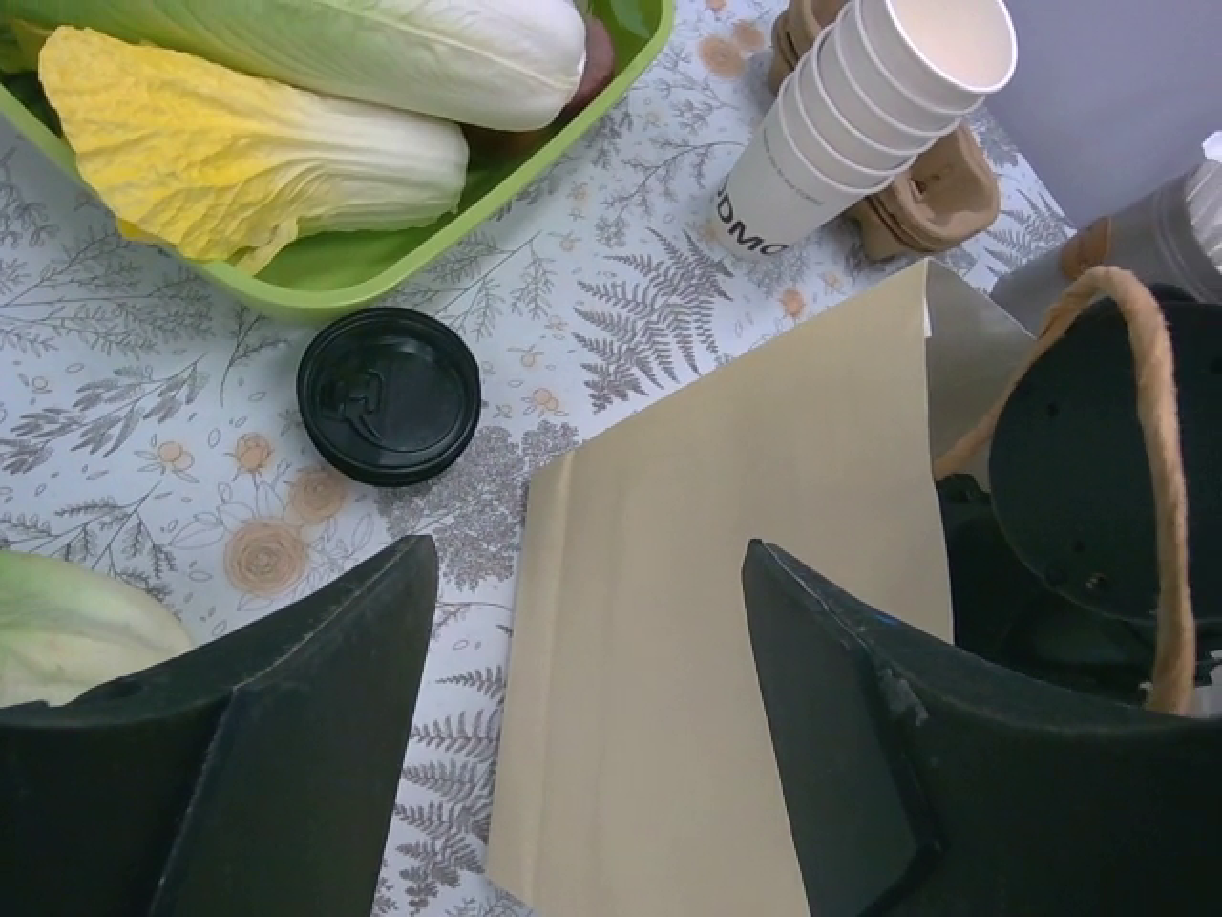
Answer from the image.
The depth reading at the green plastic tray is 41.9 centimetres.
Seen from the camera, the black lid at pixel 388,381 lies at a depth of 39.6 centimetres.
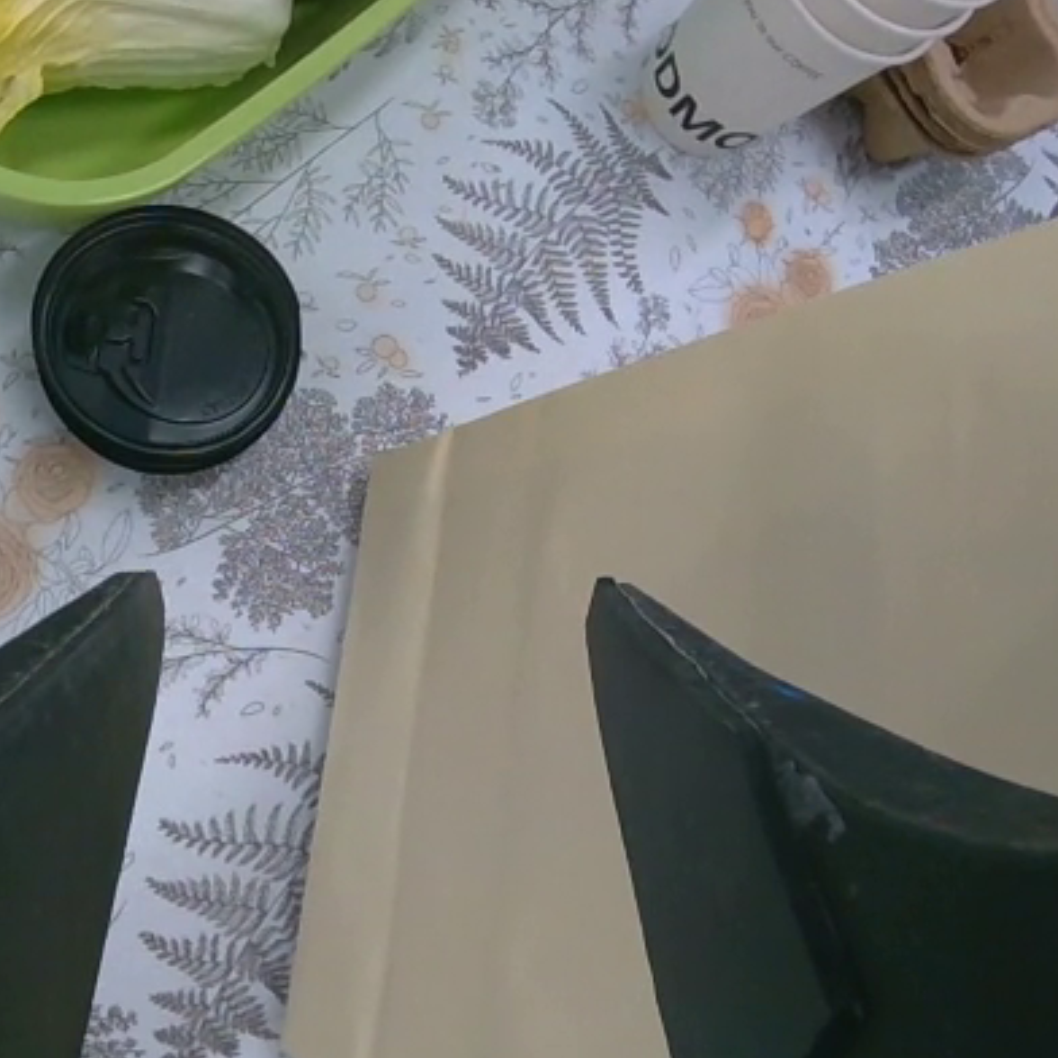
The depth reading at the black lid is 37.7 centimetres.
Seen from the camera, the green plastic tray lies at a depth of 40.5 centimetres.
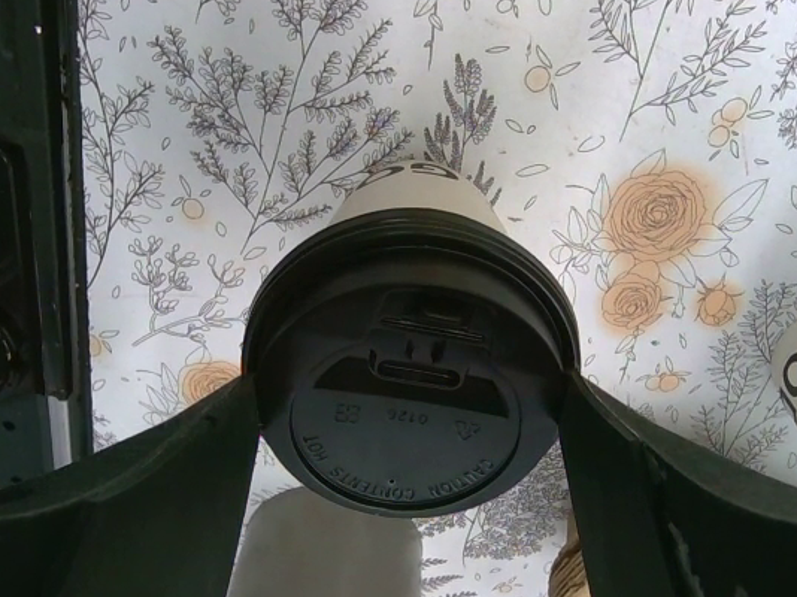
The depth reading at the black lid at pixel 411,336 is 13.1 centimetres.
